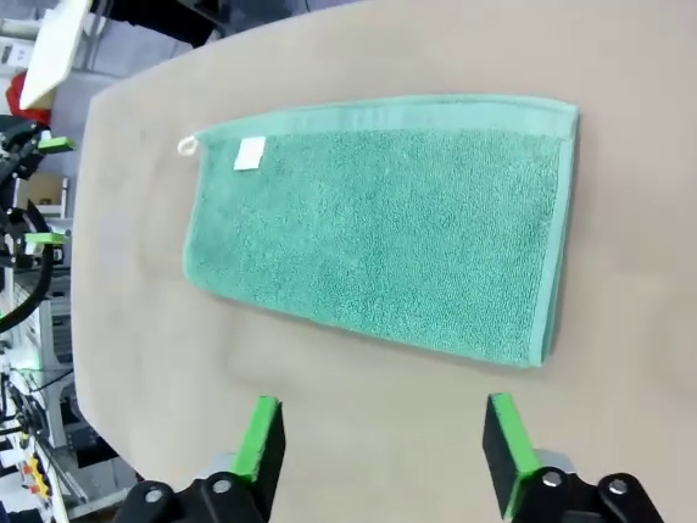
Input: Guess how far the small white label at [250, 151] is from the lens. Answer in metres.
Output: Its depth is about 0.383 m.
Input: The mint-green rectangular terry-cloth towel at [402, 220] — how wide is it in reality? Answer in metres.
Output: 0.176 m or so.
